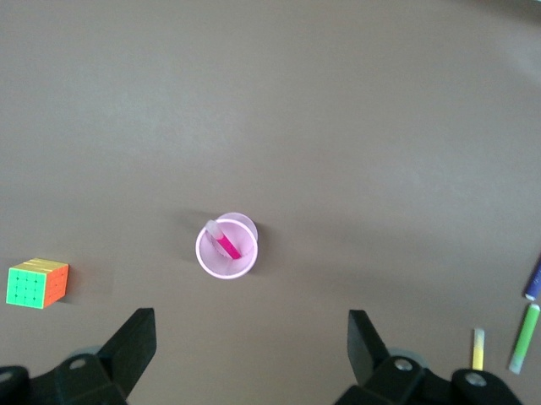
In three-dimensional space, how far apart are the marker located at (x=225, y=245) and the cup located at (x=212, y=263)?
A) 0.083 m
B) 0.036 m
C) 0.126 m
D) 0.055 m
B)
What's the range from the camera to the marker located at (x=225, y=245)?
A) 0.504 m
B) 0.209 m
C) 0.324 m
A)
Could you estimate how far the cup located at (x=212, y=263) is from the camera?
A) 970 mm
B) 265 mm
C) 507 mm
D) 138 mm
C)
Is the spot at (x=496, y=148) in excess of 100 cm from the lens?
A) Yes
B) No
B)
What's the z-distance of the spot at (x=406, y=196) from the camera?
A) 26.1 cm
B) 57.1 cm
B)
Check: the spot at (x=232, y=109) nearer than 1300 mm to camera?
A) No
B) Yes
B)
